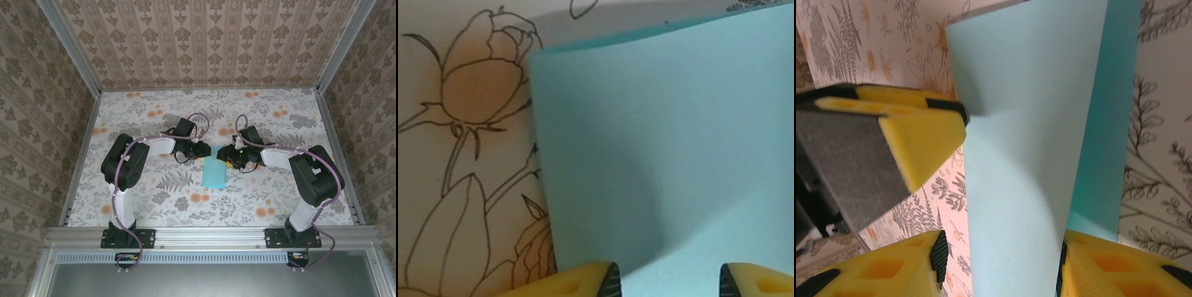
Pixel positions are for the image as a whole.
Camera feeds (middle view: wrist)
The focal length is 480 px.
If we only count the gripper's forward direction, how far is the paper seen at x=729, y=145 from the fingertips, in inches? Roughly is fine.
Around 1 inch forward.
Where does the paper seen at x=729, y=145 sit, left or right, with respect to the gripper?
My answer: right.
